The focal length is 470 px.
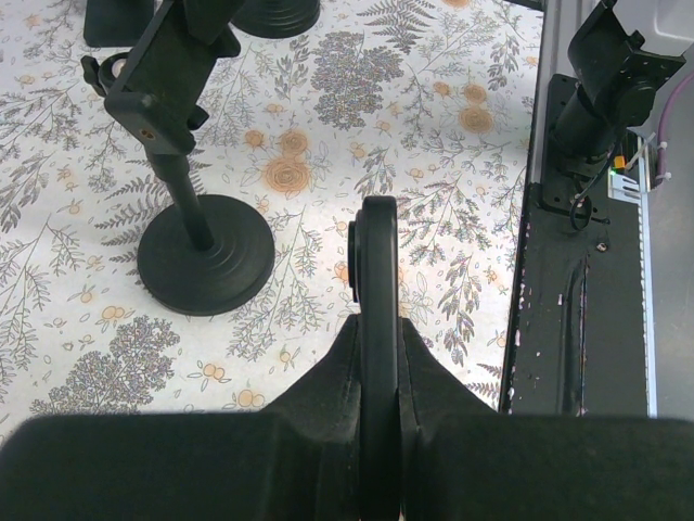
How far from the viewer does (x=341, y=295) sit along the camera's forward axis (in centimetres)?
40.9

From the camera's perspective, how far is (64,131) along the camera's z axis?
1.553 feet

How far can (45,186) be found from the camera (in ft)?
1.460

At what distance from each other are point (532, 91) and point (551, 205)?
0.561ft

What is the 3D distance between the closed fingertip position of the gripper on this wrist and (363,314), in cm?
5.7

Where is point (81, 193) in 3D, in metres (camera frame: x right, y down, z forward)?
(-0.238, -0.060, 0.443)

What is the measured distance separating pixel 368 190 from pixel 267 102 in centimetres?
15.1

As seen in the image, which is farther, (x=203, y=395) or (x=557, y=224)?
(x=557, y=224)

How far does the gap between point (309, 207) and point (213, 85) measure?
18.5 centimetres

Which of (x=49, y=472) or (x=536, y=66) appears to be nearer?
(x=49, y=472)

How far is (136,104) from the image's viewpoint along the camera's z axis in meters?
0.208

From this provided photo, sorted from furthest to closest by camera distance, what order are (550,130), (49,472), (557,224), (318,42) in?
(318,42), (550,130), (557,224), (49,472)

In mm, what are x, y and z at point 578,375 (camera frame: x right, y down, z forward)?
(200, 99, 383)

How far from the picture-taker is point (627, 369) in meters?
0.385

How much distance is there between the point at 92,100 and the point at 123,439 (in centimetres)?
54.6

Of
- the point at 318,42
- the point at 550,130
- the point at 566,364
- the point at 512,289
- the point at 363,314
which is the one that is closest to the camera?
the point at 363,314

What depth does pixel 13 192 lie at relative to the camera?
0.440 meters

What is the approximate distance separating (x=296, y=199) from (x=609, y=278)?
311mm

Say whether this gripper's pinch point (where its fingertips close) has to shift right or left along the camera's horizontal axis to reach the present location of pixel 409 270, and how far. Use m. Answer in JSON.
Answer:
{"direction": "right", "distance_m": 0.046}

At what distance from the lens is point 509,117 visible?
1.700ft

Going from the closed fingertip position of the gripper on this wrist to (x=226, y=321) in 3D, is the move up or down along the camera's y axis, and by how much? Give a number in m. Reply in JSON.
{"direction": "down", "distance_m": 0.030}

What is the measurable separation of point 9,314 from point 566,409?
454 mm

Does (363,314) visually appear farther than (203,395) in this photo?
No

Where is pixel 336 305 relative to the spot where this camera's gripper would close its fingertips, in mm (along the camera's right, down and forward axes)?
(-20, 19, 256)

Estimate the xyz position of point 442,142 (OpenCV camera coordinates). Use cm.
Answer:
(10.4, -12.7, 49.5)

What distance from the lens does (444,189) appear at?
1.533 feet

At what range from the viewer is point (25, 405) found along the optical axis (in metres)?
0.358
